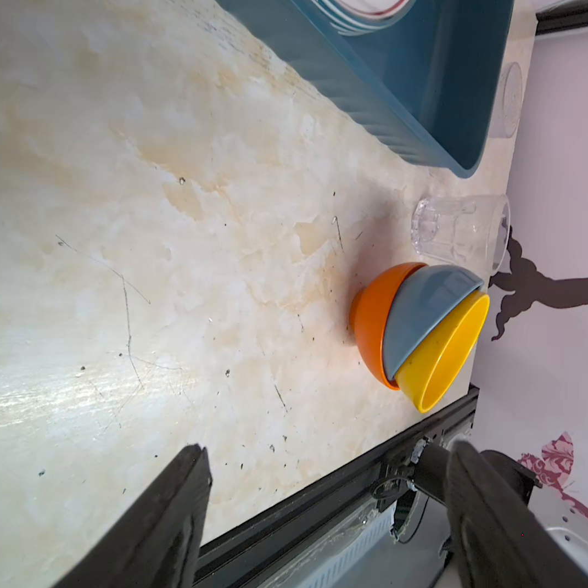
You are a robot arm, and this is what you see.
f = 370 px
Question: Quick one: is the orange bowl at (371, 305) right or left of the gripper in the frame? Return JSON.
Answer: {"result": "right"}

Question: Is the blue bowl at (437, 287) more than 20 in from the gripper's fingertips in a straight line? Return JSON.
Answer: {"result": false}

